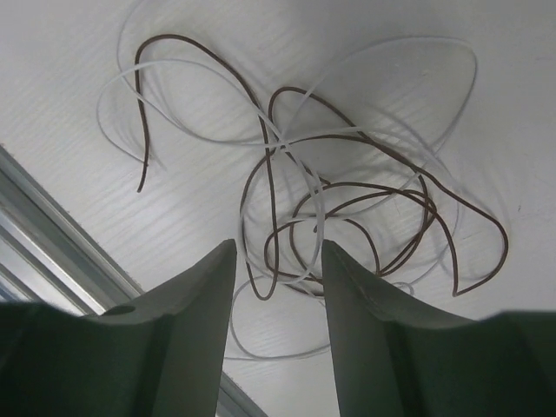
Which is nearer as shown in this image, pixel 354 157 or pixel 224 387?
pixel 354 157

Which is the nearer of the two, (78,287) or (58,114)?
(58,114)

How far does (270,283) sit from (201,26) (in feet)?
0.48

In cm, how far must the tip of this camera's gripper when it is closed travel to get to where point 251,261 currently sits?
6.0

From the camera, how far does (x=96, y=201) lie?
20.1 centimetres

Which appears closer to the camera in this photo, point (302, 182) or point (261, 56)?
point (261, 56)

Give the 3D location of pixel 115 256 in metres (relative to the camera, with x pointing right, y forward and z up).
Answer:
(-0.106, 0.220, -0.029)

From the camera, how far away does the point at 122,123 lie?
17.5cm

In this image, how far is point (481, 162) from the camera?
161 mm

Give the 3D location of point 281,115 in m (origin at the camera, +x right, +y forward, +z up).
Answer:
(0.001, 0.163, 0.047)

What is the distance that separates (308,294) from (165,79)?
14.5cm

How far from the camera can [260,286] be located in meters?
0.21

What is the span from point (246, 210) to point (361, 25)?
10.6cm

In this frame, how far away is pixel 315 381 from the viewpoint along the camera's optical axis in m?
0.25

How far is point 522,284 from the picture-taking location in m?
0.19

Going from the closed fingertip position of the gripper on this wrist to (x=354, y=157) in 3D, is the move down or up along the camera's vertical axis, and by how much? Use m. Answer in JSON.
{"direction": "up", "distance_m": 0.045}

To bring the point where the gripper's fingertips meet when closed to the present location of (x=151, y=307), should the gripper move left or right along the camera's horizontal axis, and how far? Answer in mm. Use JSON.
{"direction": "left", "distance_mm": 28}

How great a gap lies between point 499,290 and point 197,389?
0.18 m

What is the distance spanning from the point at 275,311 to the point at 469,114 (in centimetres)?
15.8

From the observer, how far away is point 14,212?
8.44 inches

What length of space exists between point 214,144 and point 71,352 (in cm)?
14.4

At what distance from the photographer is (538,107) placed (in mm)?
146

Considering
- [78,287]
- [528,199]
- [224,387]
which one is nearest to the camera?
[528,199]

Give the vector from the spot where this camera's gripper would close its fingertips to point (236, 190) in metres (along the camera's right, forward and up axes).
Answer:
(-0.022, 0.035, 0.030)

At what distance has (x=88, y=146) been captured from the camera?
184mm

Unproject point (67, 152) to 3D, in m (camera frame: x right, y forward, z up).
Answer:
(-0.118, 0.188, 0.034)

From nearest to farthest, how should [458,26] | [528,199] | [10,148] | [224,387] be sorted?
1. [458,26]
2. [528,199]
3. [10,148]
4. [224,387]
